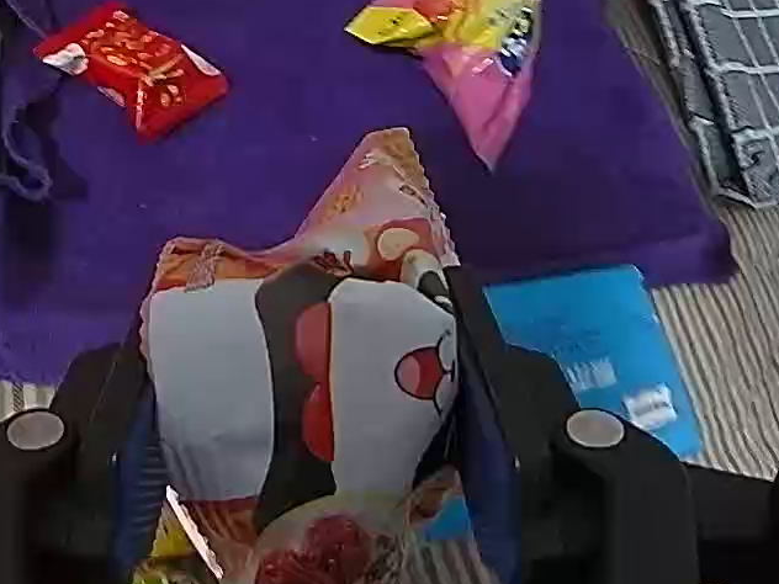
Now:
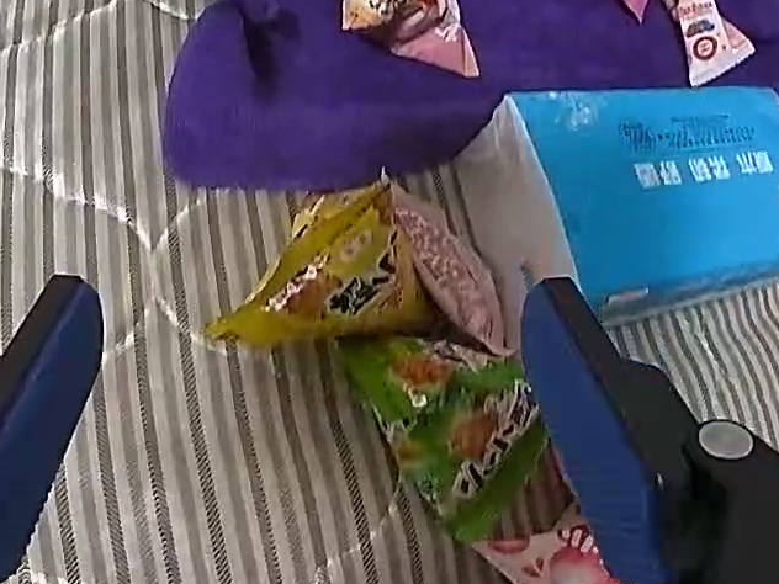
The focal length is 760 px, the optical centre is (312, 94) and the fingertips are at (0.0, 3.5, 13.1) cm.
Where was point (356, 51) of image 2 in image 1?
[144, 225]
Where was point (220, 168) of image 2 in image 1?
out of view
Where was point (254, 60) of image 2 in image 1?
[21, 245]
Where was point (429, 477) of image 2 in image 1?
out of view
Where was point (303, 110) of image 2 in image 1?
[69, 304]
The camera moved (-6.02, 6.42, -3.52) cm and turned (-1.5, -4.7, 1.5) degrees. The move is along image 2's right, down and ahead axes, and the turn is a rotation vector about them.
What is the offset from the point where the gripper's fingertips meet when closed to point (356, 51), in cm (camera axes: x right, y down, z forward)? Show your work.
In image 1: (144, 225)
Lens distortion: small
Without the rotation = (144, 225) rotated by (1.5, 4.7, -1.5) degrees = (212, 206)
Parallax in y = 206 - 51 = 155 px
Pixels from centre = 206 - 94 = 112 px
Depth = (focal length * move down - pixels from centre * move ahead) / parallax = (760 * 6.42 - 112 * (-3.52)) / 155 = (4879.2 - (-394.24)) / 155 = 5273.44 / 155 = 34.0 cm
Right of the camera = (x - centre x) * depth / focal length = (356 - 312) * 34.0 / 760 = 2.0 cm
Down from the camera = (y - centre y) * depth / focal length = (51 - 94) * 34.0 / 760 = -1.9 cm
Offset = (right, down, depth) - fingertips = (2.0, -1.9, 34.0) - (0.0, 3.5, 13.1) = (2.0, -5.4, 20.9) cm
Would the fingertips close on that exact spot? no
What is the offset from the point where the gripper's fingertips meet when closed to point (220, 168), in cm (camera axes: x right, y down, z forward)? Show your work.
In image 1: out of view, so can't triangulate
Depth by eye ~ 28.5 cm
Right of the camera = (x - centre x) * depth / focal length = (220 - 312) * 28.5 / 760 = -3.5 cm
Down from the camera = (y - centre y) * depth / focal length = (168 - 94) * 28.5 / 760 = 2.8 cm
Offset = (right, down, depth) - fingertips = (-3.5, 2.8, 28.5) - (0.0, 3.5, 13.1) = (-3.5, -0.7, 15.4) cm
Would the fingertips close on that exact spot? no
